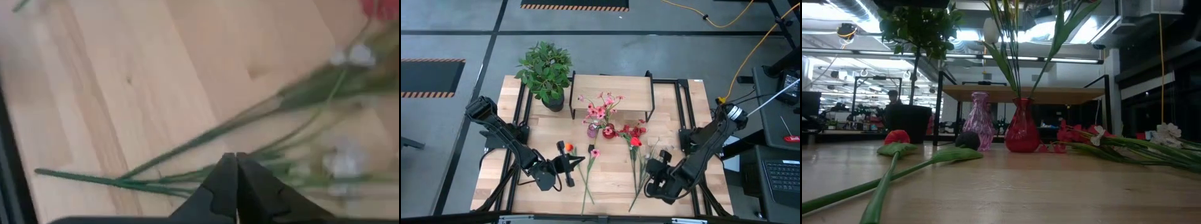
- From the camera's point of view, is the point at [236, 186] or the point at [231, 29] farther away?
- the point at [231, 29]
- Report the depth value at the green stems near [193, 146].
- 226mm
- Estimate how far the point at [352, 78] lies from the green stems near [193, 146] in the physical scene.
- 159mm
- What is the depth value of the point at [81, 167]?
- 226mm
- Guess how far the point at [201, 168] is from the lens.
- 222mm
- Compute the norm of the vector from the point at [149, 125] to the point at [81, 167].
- 69mm
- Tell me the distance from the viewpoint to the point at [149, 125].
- 232mm
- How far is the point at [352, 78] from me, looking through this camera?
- 230mm
